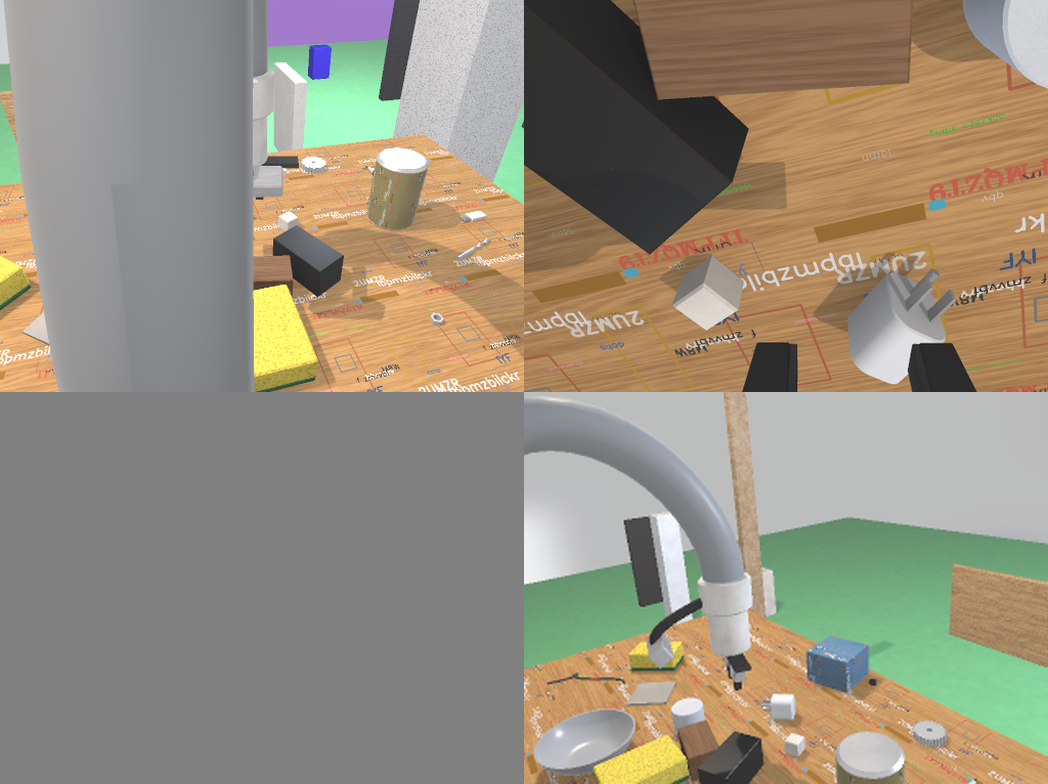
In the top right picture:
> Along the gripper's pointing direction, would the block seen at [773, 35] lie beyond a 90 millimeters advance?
nope
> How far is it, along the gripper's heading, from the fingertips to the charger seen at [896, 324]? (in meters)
Roughly 0.065 meters.
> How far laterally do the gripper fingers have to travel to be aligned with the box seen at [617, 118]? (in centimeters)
Approximately 6.9 centimeters left.
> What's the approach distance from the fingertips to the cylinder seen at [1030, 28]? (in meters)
That'd be 0.060 meters.
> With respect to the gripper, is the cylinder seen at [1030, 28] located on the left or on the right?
Right.
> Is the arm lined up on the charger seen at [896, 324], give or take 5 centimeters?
nope
